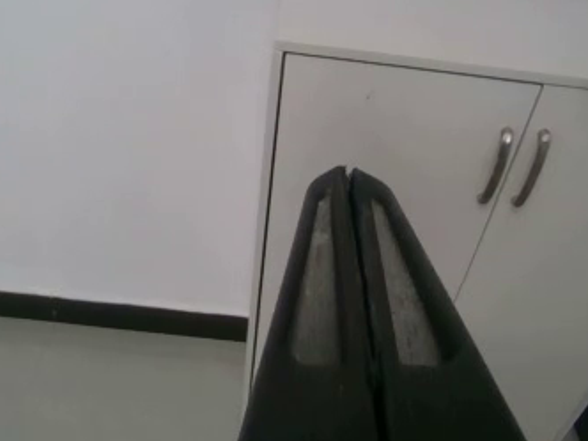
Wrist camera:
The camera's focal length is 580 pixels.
the point at x=123, y=340 camera depth = 1.155 metres
measured distance the point at x=123, y=82 to the point at x=46, y=128 = 0.155 metres
more distant of the point at x=174, y=250 / the cabinet located at x=447, y=18 = The point at x=174, y=250
